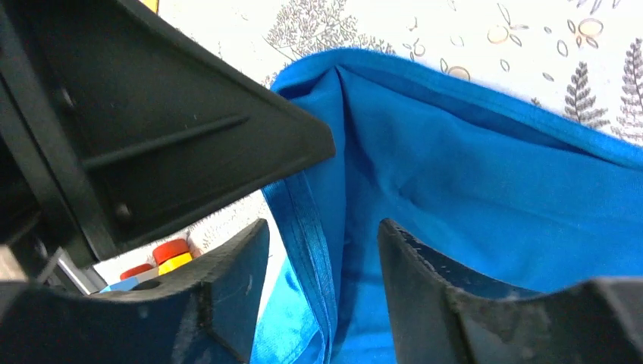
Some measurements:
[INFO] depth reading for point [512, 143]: 14.8 centimetres
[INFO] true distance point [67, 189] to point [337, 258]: 12.2 centimetres
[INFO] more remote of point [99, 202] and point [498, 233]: Point [498, 233]
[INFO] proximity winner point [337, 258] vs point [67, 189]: Point [67, 189]
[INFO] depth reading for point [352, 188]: 18.7 centimetres
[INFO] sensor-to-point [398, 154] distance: 17.1 centimetres
